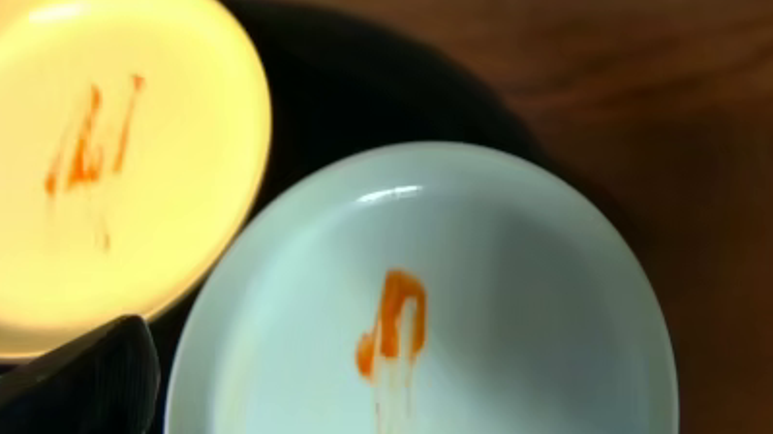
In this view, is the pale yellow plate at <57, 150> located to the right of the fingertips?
no
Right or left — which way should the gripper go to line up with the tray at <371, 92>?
left
